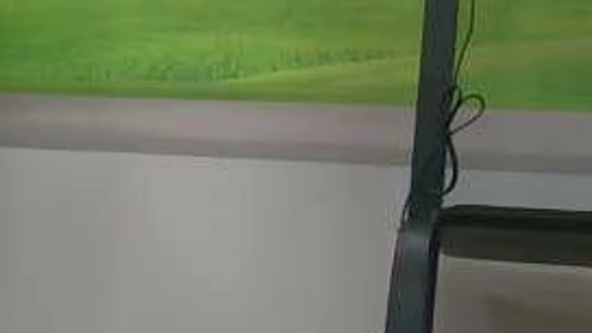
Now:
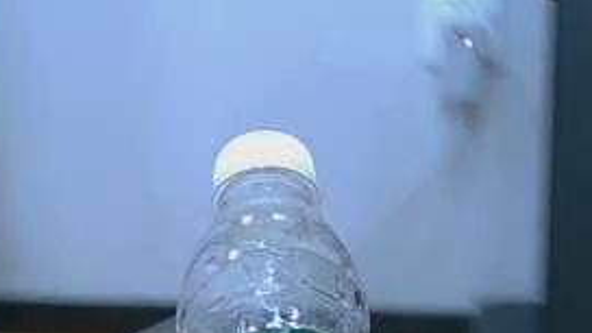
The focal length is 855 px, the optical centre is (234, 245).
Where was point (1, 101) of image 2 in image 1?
out of view
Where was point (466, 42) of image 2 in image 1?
out of view
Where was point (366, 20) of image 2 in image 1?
out of view
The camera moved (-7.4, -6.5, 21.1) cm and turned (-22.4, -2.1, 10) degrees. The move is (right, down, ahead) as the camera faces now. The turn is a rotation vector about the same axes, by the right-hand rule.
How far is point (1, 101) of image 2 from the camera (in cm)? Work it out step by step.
Same point in image 1: out of view, so can't triangulate
Depth by eye: about 108.5 cm
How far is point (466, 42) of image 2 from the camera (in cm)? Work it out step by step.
Same point in image 1: out of view, so can't triangulate
Depth by eye: about 88.8 cm
